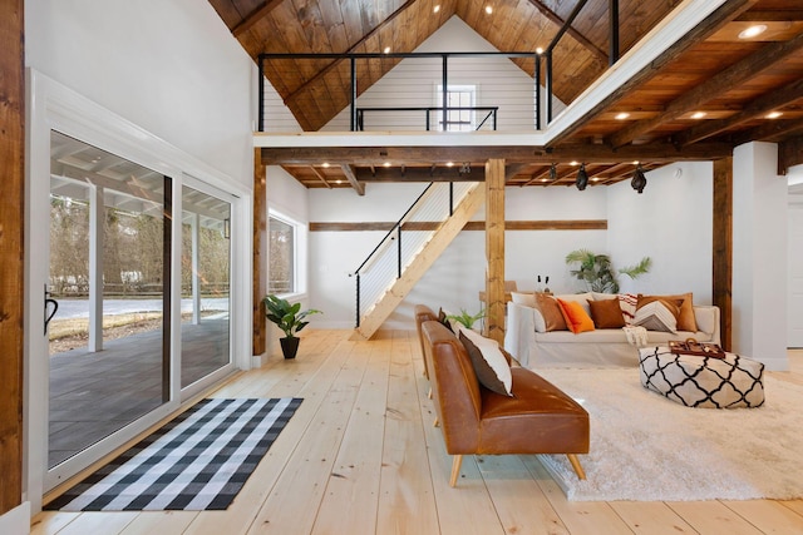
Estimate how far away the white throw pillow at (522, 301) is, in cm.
523.4
